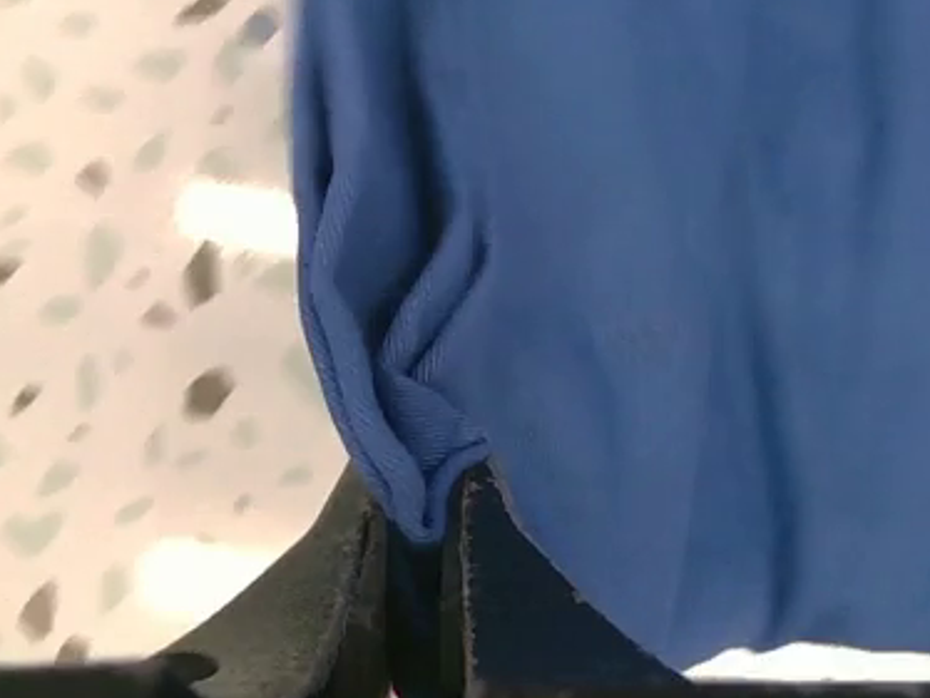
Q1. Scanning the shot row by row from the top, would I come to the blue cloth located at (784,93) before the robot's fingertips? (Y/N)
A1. Y.

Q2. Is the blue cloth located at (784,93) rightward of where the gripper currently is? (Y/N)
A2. Y

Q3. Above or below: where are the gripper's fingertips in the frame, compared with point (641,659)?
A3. The gripper's fingertips appear above point (641,659) in the frame.

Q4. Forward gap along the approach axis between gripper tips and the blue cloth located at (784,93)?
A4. 19.0 centimeters along the approach axis.

